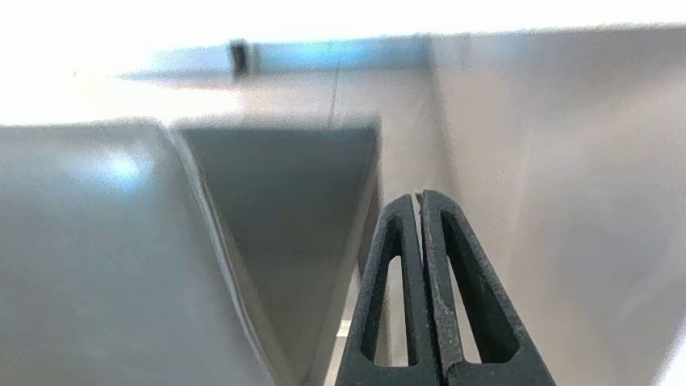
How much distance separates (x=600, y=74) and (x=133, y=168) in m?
0.34

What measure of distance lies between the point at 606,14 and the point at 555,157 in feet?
1.02

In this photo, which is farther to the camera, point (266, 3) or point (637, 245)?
point (637, 245)

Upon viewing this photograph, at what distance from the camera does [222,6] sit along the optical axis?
20.2 centimetres

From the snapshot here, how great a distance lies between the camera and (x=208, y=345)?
25.5 cm

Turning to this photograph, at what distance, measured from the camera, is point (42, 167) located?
0.656 ft

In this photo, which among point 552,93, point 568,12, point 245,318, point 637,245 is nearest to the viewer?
point 568,12

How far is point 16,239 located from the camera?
220 mm

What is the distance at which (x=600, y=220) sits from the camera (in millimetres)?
389

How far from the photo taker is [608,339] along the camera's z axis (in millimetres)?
389

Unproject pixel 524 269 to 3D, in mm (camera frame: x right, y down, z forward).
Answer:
(222, 93, 618)

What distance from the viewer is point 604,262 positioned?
387mm

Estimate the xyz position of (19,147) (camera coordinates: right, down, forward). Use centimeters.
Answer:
(-11.9, -1.6, 20.0)

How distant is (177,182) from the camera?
0.678ft

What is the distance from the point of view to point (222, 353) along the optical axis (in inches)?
10.21

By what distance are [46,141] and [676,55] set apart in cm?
31.3

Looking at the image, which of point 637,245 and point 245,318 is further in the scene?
point 637,245

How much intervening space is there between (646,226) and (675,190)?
0.04 metres

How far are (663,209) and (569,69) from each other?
0.598 ft

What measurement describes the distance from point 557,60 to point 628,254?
0.20 meters

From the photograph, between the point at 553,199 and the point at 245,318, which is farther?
the point at 553,199

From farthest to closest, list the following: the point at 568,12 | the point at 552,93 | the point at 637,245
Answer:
the point at 552,93 > the point at 637,245 > the point at 568,12

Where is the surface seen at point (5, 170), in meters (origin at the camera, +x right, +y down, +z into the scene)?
(-0.125, -0.008, 0.202)
